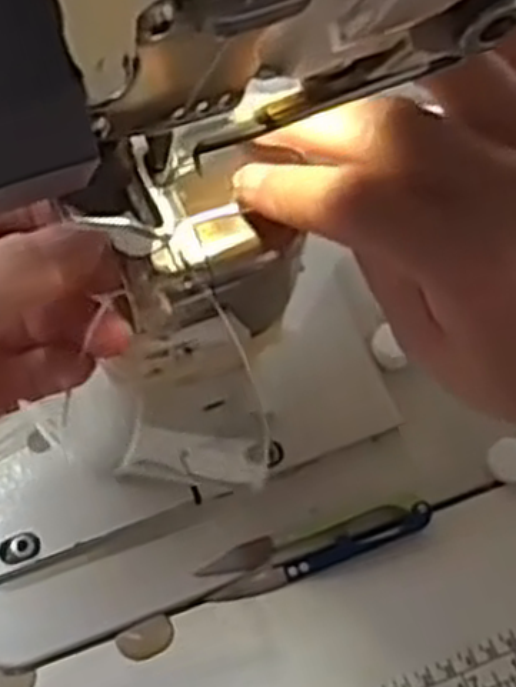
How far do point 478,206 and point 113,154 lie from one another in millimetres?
93

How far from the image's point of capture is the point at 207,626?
438mm

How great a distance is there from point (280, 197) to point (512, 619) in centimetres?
24.1

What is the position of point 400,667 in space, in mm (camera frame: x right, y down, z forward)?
(60, 136, 432)

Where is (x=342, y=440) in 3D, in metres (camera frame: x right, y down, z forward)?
(0.038, 0.044, 0.472)

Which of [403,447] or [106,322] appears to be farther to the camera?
[403,447]

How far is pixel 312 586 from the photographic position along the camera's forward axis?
447 mm

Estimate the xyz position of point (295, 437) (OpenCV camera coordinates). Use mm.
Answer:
(16, 42, 469)

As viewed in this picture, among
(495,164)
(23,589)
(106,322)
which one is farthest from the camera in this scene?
(23,589)

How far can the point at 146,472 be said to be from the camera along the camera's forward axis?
1.473 ft

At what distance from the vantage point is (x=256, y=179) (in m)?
0.304

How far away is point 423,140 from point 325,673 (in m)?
0.243

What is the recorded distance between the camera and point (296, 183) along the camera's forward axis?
0.955 feet

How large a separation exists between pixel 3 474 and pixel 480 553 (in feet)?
0.690

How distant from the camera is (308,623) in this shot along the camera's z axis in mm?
439

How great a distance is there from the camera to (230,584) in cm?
44.5

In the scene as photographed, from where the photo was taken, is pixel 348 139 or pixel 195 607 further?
pixel 195 607

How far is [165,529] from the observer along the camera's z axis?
0.448 metres

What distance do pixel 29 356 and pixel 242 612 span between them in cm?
17.5

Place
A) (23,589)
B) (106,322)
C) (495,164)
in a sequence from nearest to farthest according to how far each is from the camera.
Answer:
1. (495,164)
2. (106,322)
3. (23,589)

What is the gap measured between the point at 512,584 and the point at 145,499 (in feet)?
0.535

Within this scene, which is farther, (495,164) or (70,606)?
(70,606)

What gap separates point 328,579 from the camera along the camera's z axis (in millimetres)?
449
